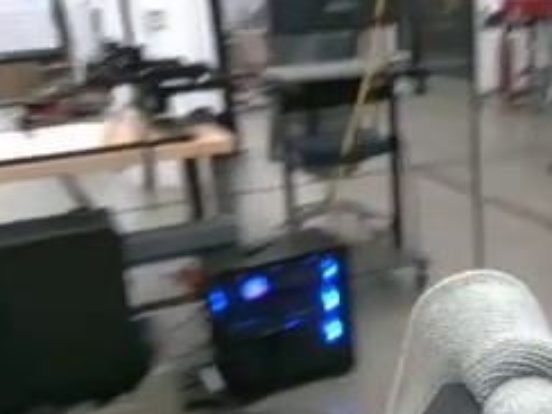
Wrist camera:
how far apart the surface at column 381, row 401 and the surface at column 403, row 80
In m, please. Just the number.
1.33
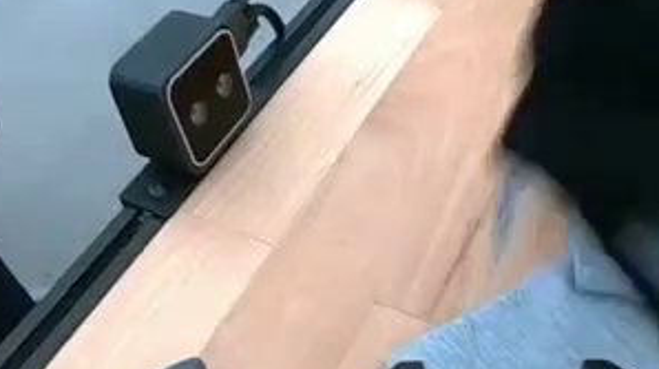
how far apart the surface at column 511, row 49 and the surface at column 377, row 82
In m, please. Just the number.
0.07
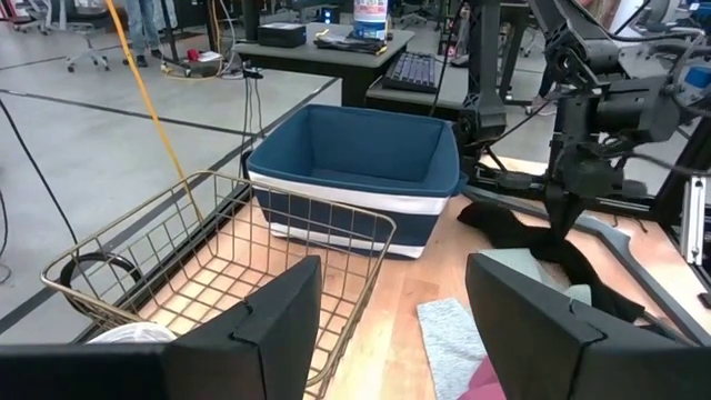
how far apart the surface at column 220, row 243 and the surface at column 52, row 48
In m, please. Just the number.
6.04
